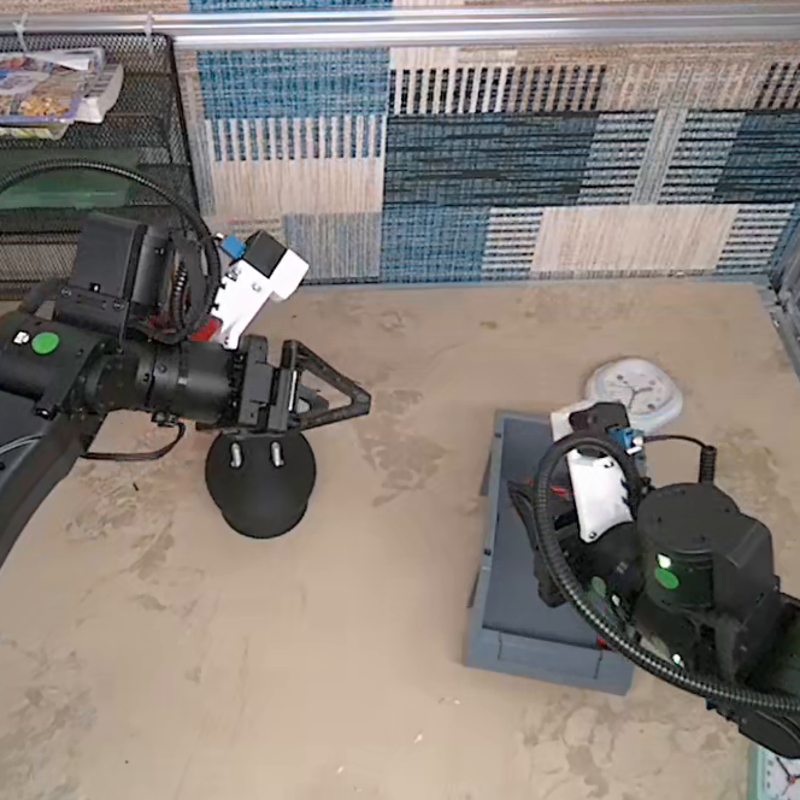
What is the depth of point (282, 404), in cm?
60.8
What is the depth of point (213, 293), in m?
0.652
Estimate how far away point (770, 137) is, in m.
1.104
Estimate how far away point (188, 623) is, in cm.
93.8
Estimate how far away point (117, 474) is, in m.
1.058
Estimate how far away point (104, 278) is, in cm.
57.6
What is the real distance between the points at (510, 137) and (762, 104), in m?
0.291
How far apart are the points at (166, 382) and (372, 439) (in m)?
0.505
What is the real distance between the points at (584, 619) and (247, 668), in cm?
50.8
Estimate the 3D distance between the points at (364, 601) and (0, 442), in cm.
54.1
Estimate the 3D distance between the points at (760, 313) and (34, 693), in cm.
100.4
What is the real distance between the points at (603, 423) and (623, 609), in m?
0.124
